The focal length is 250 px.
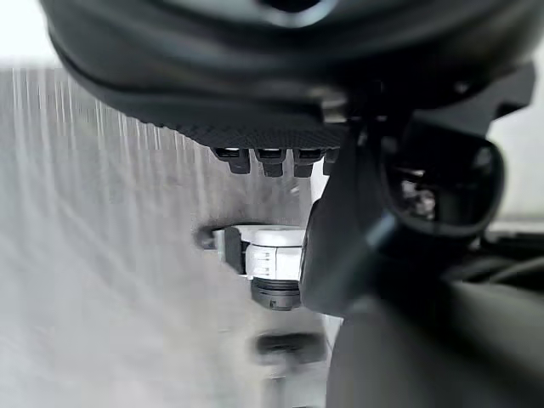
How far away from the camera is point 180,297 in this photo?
0.599 meters

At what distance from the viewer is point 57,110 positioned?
1.775 feet

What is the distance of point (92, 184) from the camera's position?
0.558 m

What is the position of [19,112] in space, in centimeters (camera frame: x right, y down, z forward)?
(-56.1, -22.1, 52.6)

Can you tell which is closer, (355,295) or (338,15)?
(338,15)

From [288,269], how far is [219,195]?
1.198ft

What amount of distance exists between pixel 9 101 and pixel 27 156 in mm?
123

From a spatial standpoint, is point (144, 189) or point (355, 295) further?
point (144, 189)

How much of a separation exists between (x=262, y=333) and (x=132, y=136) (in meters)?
0.556

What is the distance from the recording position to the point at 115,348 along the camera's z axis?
0.578 meters

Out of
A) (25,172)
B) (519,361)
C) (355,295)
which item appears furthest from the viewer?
(25,172)

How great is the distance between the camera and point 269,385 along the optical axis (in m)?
0.640

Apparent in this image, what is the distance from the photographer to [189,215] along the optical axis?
59.7cm

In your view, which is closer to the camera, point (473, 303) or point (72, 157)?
point (473, 303)

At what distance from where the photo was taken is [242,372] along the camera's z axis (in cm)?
62.8

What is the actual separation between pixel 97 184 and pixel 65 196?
6.9cm

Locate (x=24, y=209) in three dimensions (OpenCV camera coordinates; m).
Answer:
(-0.553, -0.015, 0.535)

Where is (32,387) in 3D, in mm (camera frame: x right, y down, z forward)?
(-563, 382, 550)

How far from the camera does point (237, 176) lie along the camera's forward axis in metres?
0.614

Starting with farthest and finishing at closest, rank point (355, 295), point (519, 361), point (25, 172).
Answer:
point (25, 172) > point (355, 295) > point (519, 361)

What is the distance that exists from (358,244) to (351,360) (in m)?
0.032

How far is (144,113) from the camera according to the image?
0.202 ft

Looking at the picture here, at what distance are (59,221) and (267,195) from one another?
45.8 centimetres
